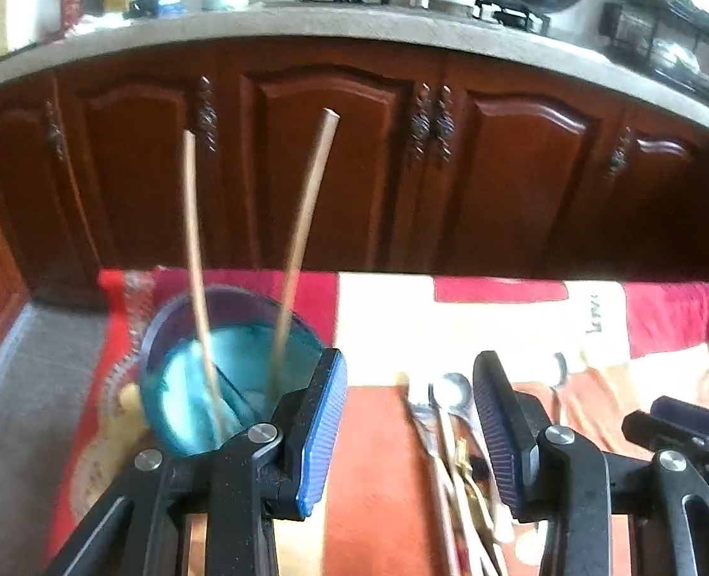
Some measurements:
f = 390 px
how far away is the cup at pixel (192, 393) from the camera in this shot
Report lengths in cm. Answer: Around 24.2 cm
Say the depth of point (341, 265). Report lengths in cm. Answer: Around 89.2 cm
Looking at this photo, what's the depth of point (355, 82)? Report lengths in cm. Answer: Around 61.3 cm
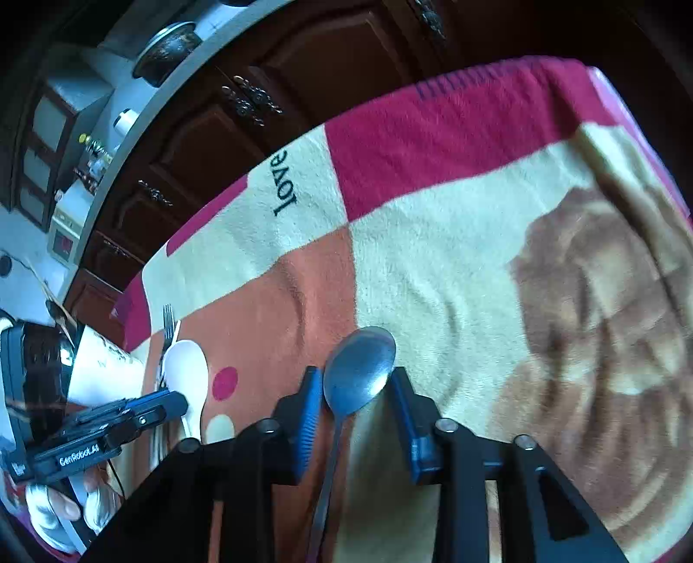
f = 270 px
how far away is the metal spoon at pixel (359, 368) from the camera in this shot
Report lengths in cm. Answer: Around 12.9 cm
Say the depth of point (347, 376). Report lengths in cm. Answer: Around 13.0 cm
Looking at this photo, what's the depth of point (439, 387)? Report lengths in cm. Answer: Around 11.4 cm
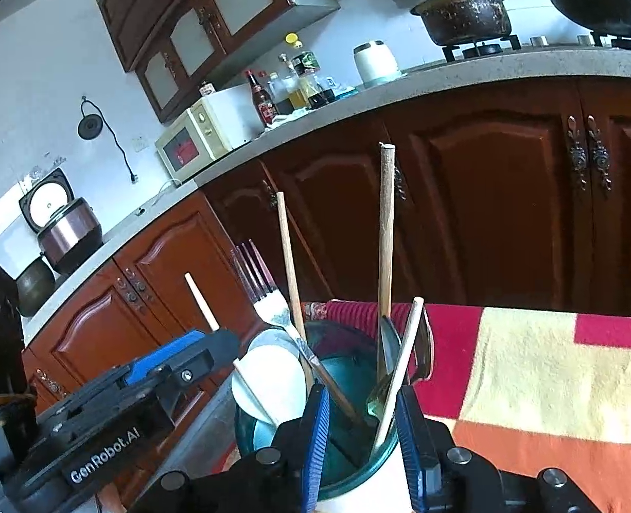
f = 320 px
how far away is the tablecloth at pixel (585, 413) from the camera in this shot
Report lengths in cm. Answer: Around 16.8 cm
Say the depth of point (218, 60). Report lengths in cm. Answer: Around 109.4 cm
Looking at this photo, what's the depth of point (543, 116)? Report lengths in cm. Answer: Around 41.8 cm
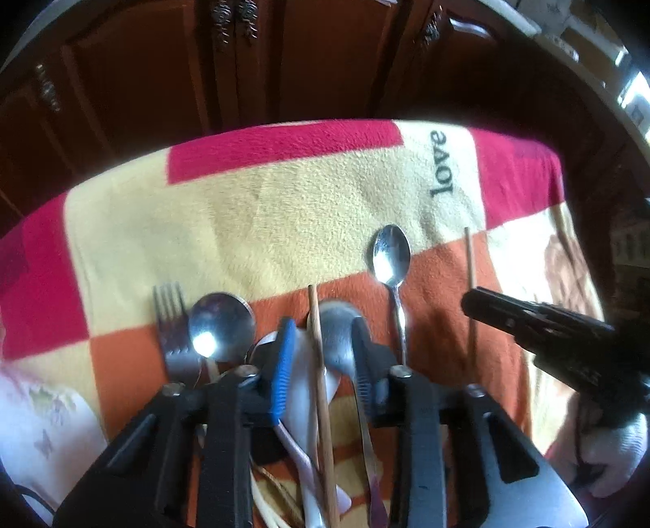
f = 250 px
how far away is the grey spoon at pixel (337, 337) from the camera in this shot
Report lengths in cm. Answer: Around 14.9 cm
Say the depth of point (310, 97). Report lengths in cm. Answer: Around 49.1 cm
Looking at this photo, what's the depth of point (365, 209)? Report lengths in cm. Answer: Around 17.0 cm
